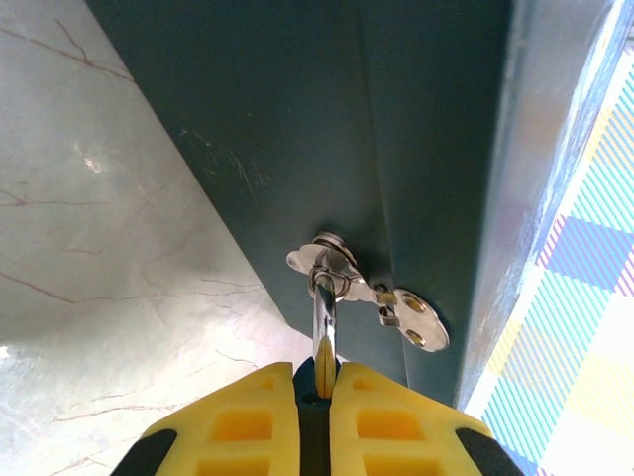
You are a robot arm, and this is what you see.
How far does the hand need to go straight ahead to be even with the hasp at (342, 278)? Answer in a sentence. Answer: Projected onto the approach axis, the distance from the fingertips to the hasp at (342, 278) comes to 0.7 cm.
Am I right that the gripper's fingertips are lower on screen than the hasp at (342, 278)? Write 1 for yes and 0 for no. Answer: 1.
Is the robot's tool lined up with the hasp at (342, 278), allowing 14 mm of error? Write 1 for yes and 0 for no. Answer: 0
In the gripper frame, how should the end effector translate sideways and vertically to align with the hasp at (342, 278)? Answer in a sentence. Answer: The in-plane displacement from the gripper axis to the hasp at (342, 278) amounts to 0.6 cm to the right and 2.6 cm up.
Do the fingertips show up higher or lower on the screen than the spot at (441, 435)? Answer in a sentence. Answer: The fingertips are higher in the photo.
